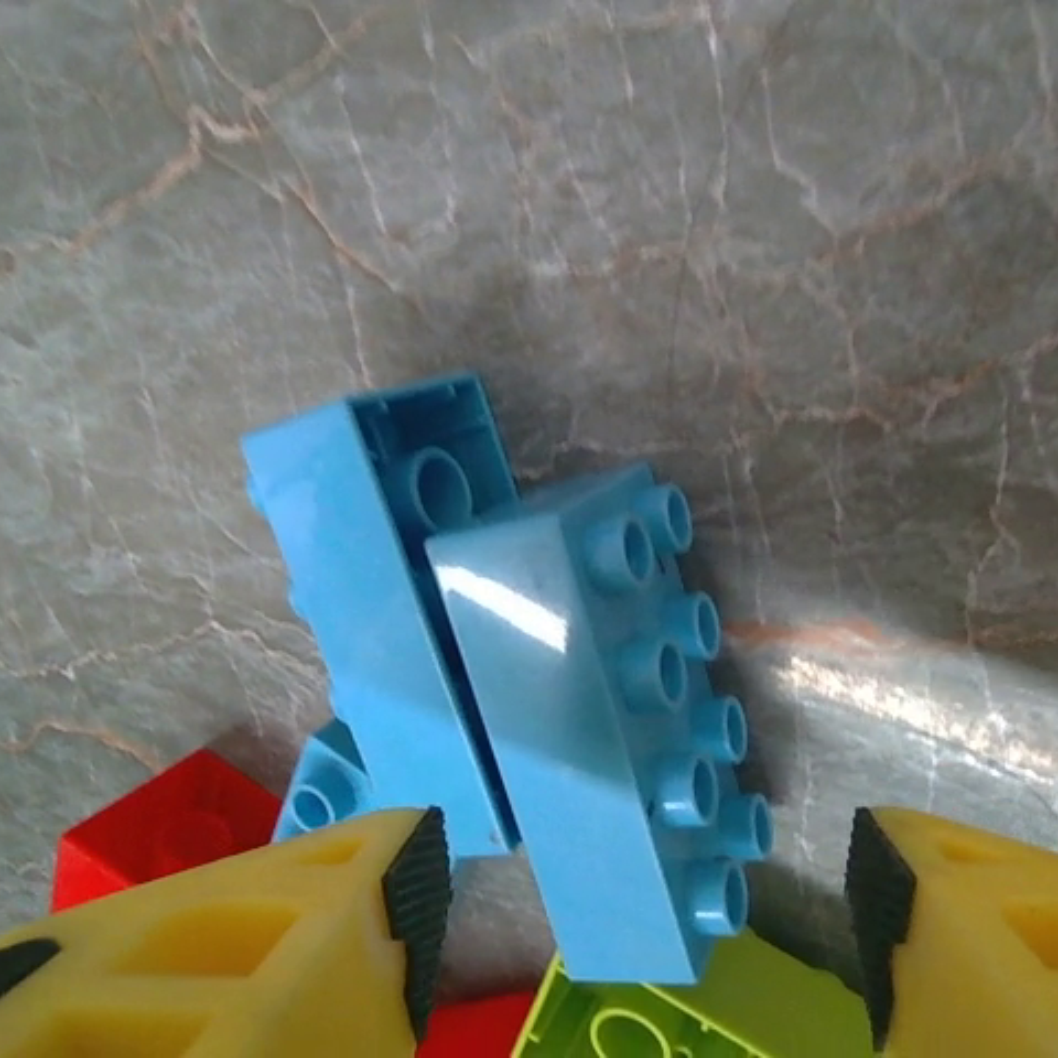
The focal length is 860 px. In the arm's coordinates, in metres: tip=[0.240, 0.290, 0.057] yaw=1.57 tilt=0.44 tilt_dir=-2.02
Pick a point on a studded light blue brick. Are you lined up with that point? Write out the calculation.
Studded light blue brick: pixel (594, 706)
Where the gripper would land: (703, 762)
Offset right in the image ≈ -0.011 m
Offset up in the image ≈ 0.010 m
Image right, in the arm's axes = (cos(yaw), sin(yaw)) = (cos(1.57), sin(1.57)) = (0.001, 1.000)
Image up, in the arm's axes = (-sin(yaw), cos(yaw)) = (-1.000, 0.001)
Move = offset right · image right + offset up · image up = -0.011 · (0.001, 1.000) + 0.010 · (-1.000, 0.001) = (-0.010, -0.011) m
New position = tip + move = (0.240, 0.290) + (-0.010, -0.011) = (0.230, 0.279) m
Length of the move = √((-0.010)² + (-0.011)²) = 0.015 m
Lined up (within 0.02 m)? 0.015 < 0.02, so yes
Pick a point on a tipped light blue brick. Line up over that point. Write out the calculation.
Tipped light blue brick: pixel (373, 583)
Where the gripper would land: (703, 762)
Offset right in the image ≈ -0.042 m
Offset up in the image ≈ 0.022 m
Image right, in the arm's axes = (cos(yaw), sin(yaw)) = (cos(1.57), sin(1.57)) = (0.001, 1.000)
Image up, in the arm's axes = (-sin(yaw), cos(yaw)) = (-1.000, 0.001)
Move = offset right · image right + offset up · image up = -0.042 · (0.001, 1.000) + 0.022 · (-1.000, 0.001) = (-0.022, -0.042) m
New position = tip + move = (0.240, 0.290) + (-0.022, -0.042) = (0.218, 0.248) m
Length of the move = √((-0.022)² + (-0.042)²) = 0.047 m
Lined up already (within 0.02 m)? 0.047 ≥ 0.02, so no
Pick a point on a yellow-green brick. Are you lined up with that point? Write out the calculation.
Yellow-green brick: pixel (657, 1028)
Where the gripper would land: (703, 762)
Offset right in the image ≈ -0.006 m
Offset up in the image ≈ -0.046 m
Image right, in the arm's axes = (cos(yaw), sin(yaw)) = (cos(1.57), sin(1.57)) = (0.001, 1.000)
Image up, in the arm's axes = (-sin(yaw), cos(yaw)) = (-1.000, 0.001)
Move = offset right · image right + offset up · image up = -0.006 · (0.001, 1.000) + (-0.046) · (-1.000, 0.001) = (0.046, -0.006) m
New position = tip + move = (0.240, 0.290) + (0.046, -0.006) = (0.286, 0.284) m
Length of the move = √(0.046² + (-0.006)²) = 0.046 m
Lined up (within 0.02 m)? 0.046 ≥ 0.02, so no
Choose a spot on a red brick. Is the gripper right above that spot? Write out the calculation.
Red brick: pixel (153, 834)
Where the gripper would land: (703, 762)
Offset right in the image ≈ -0.106 m
Offset up in the image ≈ -0.039 m
Image right, in the arm's axes = (cos(yaw), sin(yaw)) = (cos(1.57), sin(1.57)) = (0.001, 1.000)
Image up, in the arm's axes = (-sin(yaw), cos(yaw)) = (-1.000, 0.001)
Move = offset right · image right + offset up · image up = -0.106 · (0.001, 1.000) + (-0.039) · (-1.000, 0.001) = (0.039, -0.106) m
New position = tip + move = (0.240, 0.290) + (0.039, -0.106) = (0.279, 0.184) m
Length of the move = √(0.039² + (-0.106)²) = 0.113 m
Lined up (within 0.02 m)? 0.113 ≥ 0.02, so no
